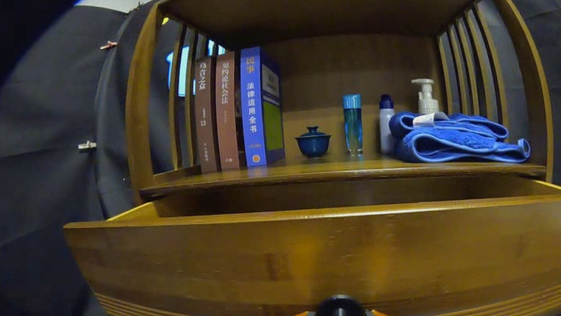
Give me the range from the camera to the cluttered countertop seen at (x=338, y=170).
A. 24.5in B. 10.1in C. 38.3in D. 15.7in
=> B.
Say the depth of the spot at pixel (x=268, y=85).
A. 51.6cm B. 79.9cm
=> A.
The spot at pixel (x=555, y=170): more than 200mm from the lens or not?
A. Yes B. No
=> A.
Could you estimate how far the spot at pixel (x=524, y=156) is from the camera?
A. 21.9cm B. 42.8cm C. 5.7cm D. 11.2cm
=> A.
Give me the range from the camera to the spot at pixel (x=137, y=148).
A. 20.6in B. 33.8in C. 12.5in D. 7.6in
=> C.
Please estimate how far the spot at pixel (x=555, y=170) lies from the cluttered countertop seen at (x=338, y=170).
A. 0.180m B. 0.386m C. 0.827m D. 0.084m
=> C.
